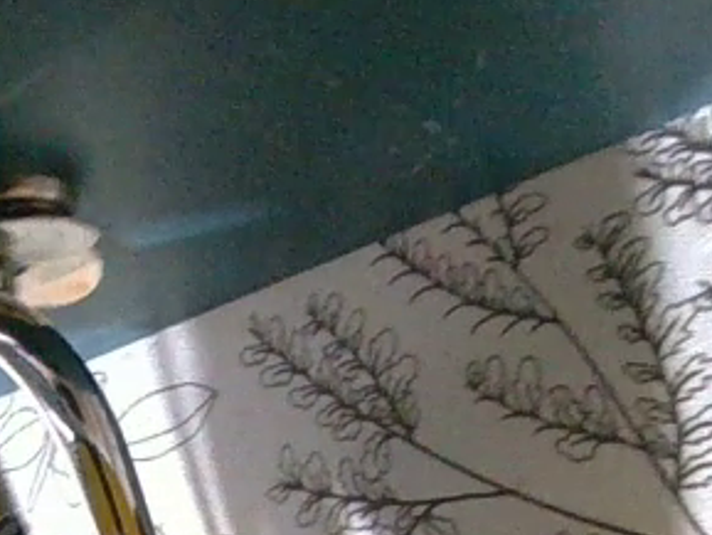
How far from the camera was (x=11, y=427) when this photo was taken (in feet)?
0.460

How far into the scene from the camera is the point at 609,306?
9.2 cm

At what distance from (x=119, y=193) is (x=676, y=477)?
0.183 ft

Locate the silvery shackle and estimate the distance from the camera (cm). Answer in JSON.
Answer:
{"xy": [104, 469], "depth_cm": 8.2}

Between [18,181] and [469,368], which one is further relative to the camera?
[469,368]

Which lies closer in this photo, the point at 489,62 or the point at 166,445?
the point at 489,62

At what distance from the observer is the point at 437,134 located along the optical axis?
0.084 m

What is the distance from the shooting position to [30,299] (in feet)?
0.290

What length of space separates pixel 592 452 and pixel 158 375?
0.191 ft

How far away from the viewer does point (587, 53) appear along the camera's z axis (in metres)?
0.075

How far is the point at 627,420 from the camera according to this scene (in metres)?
0.091

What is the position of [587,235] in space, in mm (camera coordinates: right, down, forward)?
(22, -3, 94)

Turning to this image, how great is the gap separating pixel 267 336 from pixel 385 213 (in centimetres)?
2.5

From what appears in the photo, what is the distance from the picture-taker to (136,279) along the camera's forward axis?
10.2cm

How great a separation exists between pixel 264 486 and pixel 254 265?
2.8 centimetres

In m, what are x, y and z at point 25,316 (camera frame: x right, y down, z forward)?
(-0.028, 0.004, 0.081)

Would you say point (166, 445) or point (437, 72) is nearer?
point (437, 72)

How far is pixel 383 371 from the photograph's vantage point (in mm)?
106
